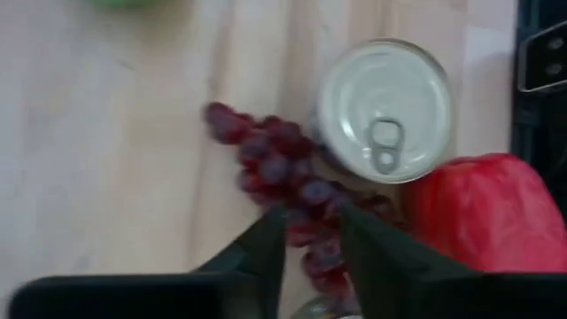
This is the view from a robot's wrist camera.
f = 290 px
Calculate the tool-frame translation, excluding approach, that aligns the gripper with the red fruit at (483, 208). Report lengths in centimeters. Go 9.9 cm right and 2.2 cm down.
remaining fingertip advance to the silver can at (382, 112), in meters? That'd be 0.075 m.
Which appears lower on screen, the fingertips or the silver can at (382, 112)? The fingertips are lower in the photo.
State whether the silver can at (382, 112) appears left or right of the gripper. My answer: right.
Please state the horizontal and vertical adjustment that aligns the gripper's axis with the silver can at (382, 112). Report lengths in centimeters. Move 4.7 cm right and 2.5 cm up.
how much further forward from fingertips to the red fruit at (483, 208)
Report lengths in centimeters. Close to 4.2 cm.
